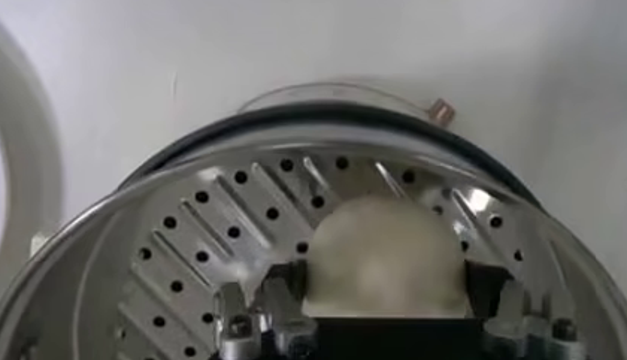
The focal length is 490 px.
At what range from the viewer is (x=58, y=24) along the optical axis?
0.377 meters

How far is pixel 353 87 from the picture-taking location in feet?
1.259

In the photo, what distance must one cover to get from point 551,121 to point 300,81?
0.689 ft

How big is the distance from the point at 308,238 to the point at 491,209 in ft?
0.323

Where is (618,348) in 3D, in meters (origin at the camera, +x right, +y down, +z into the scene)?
(0.128, 0.071, 0.196)

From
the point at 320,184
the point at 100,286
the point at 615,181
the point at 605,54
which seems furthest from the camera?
the point at 615,181

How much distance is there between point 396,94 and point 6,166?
30.0 cm

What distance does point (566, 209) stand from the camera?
1.348ft

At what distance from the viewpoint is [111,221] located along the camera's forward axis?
25.7cm

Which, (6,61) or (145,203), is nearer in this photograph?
(145,203)

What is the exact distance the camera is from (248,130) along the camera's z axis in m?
0.197

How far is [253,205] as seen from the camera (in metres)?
0.259

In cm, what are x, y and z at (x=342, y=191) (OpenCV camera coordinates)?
(1.6, 0.6, 25.4)

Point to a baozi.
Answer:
(382, 260)

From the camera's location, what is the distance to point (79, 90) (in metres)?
0.392

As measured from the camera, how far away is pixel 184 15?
0.372m

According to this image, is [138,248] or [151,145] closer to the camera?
[138,248]

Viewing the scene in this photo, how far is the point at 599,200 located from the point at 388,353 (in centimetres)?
34.4
